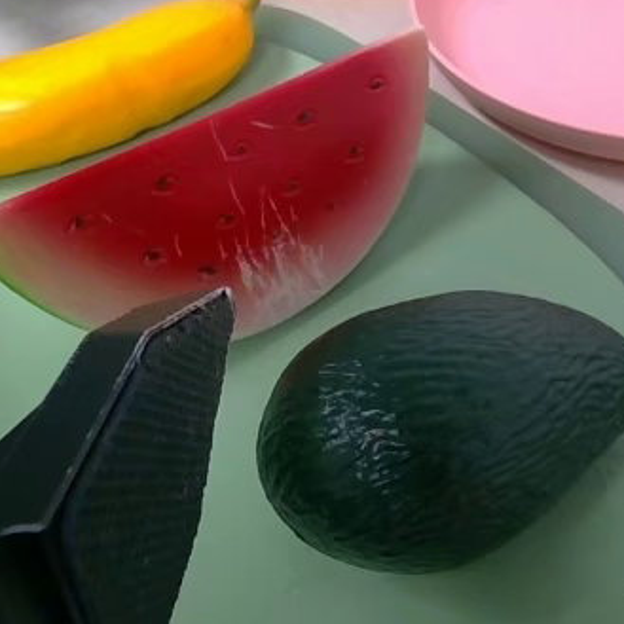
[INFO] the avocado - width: 7.2 cm
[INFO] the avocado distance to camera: 13.6 cm
